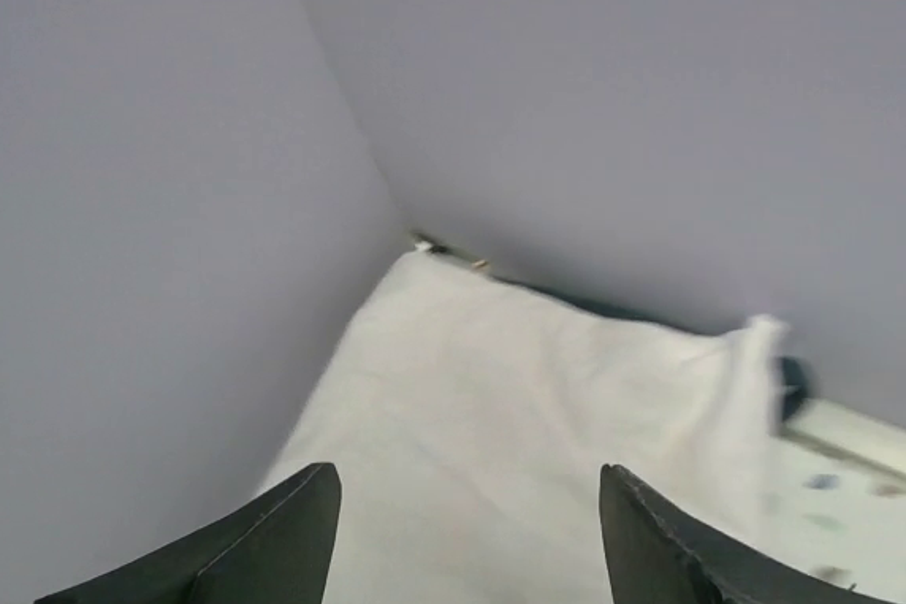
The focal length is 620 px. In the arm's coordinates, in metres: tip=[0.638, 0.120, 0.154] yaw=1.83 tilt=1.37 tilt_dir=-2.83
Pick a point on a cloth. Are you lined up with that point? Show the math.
Cloth: at (471, 405)
Where the gripper would land, going straight down: (552, 583)
Gap right in the picture ~ -0.035 m
Gap up in the picture ~ 0.084 m
Picture right, in the arm's axes = (cos(yaw), sin(yaw)) = (cos(1.83), sin(1.83)) = (-0.256, 0.967)
Picture up, in the arm's axes = (-sin(yaw), cos(yaw)) = (-0.967, -0.256)
Move = gap right * picture right + gap up * picture up = -0.035 * (-0.256, 0.967) + 0.084 * (-0.967, -0.256) = (-0.072, -0.055) m
Goal = tip + move = (0.638, 0.120) + (-0.072, -0.055) = (0.566, 0.065) m
Length of the move = sqrt((-0.072)**2 + (-0.055)**2) = 0.091 m
Lined up (within 0.02 m)? 0.091 >= 0.02, so no
